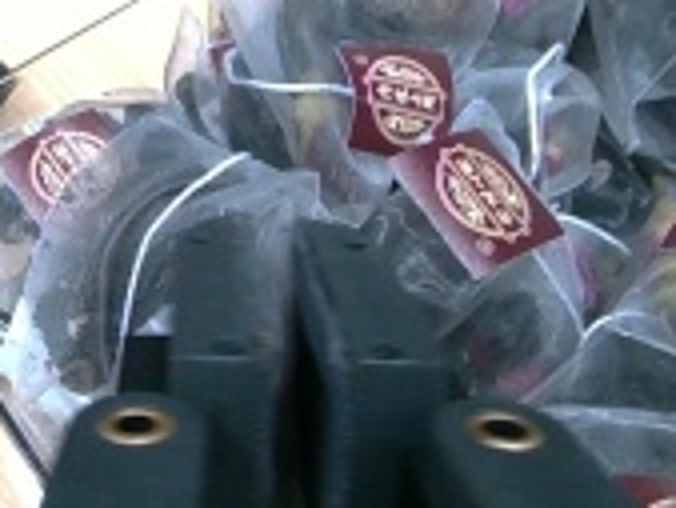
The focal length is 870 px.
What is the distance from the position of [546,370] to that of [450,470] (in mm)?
61

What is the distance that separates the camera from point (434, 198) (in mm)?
121

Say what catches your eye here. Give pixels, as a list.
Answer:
- tea bags (550,186)

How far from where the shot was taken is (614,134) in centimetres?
15.4

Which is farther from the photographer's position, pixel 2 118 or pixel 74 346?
pixel 2 118

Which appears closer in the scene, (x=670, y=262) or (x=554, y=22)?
(x=670, y=262)

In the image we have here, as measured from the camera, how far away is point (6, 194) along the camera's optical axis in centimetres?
14.1

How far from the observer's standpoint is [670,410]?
124mm

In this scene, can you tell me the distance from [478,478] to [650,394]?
0.210 feet

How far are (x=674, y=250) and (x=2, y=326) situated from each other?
0.098m

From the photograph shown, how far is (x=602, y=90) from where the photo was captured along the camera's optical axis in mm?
154

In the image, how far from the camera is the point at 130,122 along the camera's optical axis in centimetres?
14.9

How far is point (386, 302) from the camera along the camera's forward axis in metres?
0.090

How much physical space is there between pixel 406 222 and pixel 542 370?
29 millimetres

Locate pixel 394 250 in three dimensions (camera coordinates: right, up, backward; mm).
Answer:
(7, 1, -121)

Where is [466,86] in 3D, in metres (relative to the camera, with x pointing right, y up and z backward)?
(0.020, 0.027, -0.145)

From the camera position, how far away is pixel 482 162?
128 mm

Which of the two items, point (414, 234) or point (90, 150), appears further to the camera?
point (90, 150)
